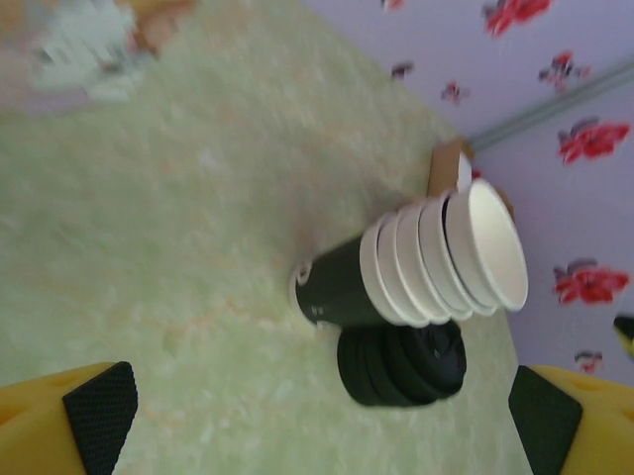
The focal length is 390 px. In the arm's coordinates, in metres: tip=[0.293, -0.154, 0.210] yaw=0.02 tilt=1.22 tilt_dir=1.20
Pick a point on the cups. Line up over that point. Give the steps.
Cups: pixel (416, 267)
Going straight down, the gripper lands at: (74, 414)
Offset right in the image ~ 0.135 m
Offset up in the image ~ 0.090 m
Image right, in the arm's axes = (cos(yaw), sin(yaw)) = (cos(0.02), sin(0.02)) = (1.000, 0.020)
Image up, in the arm's axes = (-sin(yaw), cos(yaw)) = (-0.020, 1.000)
Move = offset right * image right + offset up * image up = 0.135 * (1.000, 0.020) + 0.090 * (-0.020, 1.000) = (0.133, 0.093) m
Target = tip + move = (0.293, -0.154) + (0.133, 0.093) = (0.426, -0.061) m
Distance to move = sqrt(0.133**2 + 0.093**2) = 0.162 m
Lined up before the move (within 0.02 m)? 0.162 >= 0.02, so no
